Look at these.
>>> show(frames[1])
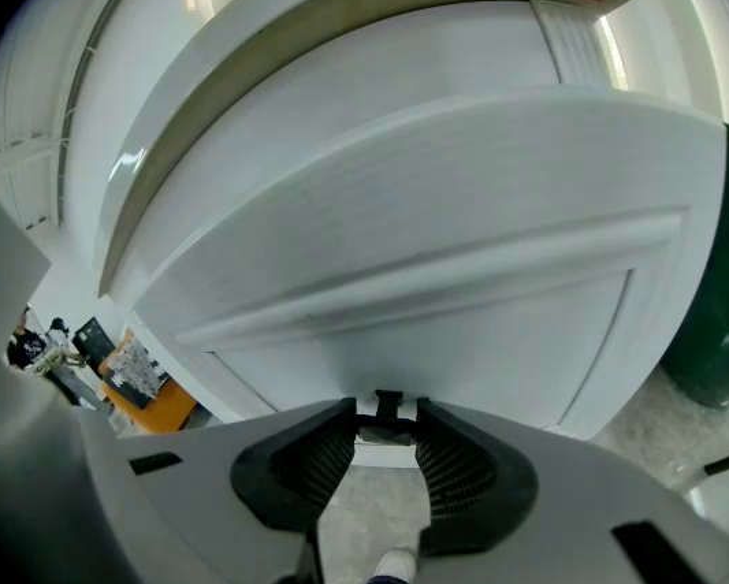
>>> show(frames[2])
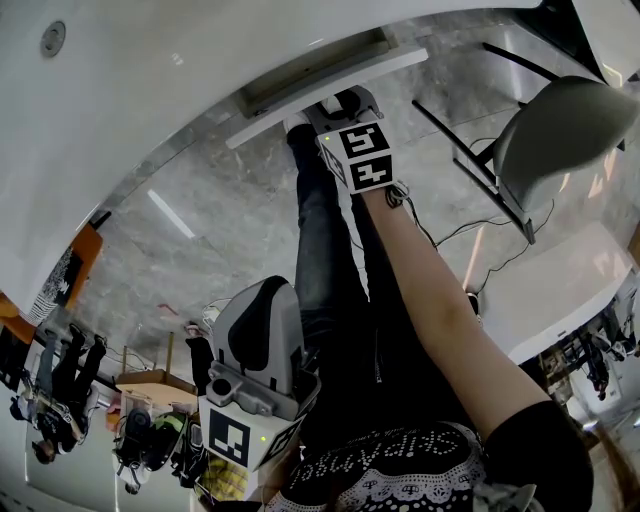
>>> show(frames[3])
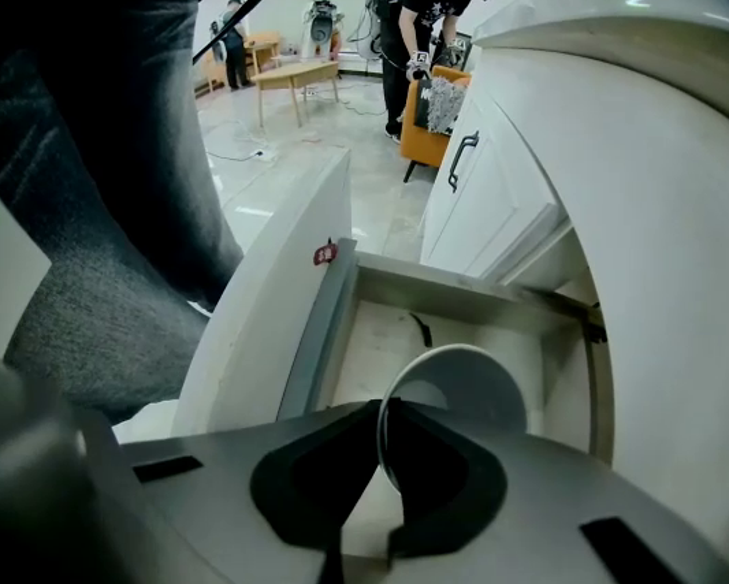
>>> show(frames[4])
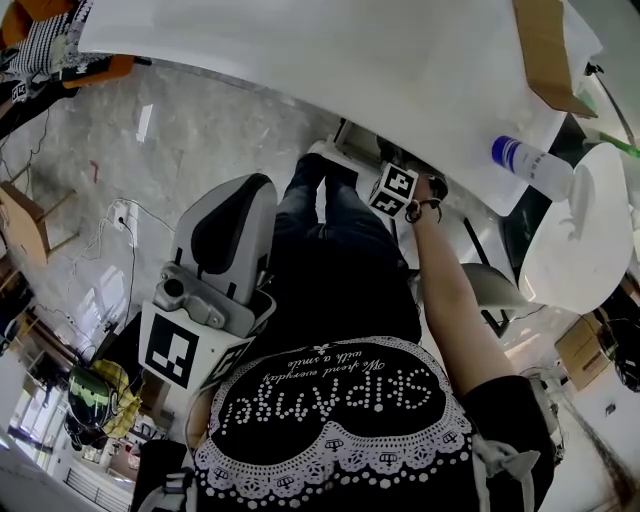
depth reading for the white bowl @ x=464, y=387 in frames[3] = 0.11 meters.
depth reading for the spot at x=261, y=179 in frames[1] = 0.15 meters.
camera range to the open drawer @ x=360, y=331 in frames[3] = 0.19 meters.
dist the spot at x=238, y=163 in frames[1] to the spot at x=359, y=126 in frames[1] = 0.10 meters.
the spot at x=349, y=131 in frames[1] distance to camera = 0.12 meters.
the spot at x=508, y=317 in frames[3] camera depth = 0.16 meters.
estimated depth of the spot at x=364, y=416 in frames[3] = 0.08 meters.
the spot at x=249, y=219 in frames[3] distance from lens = 1.00 meters.
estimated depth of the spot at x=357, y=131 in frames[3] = 1.40 meters.
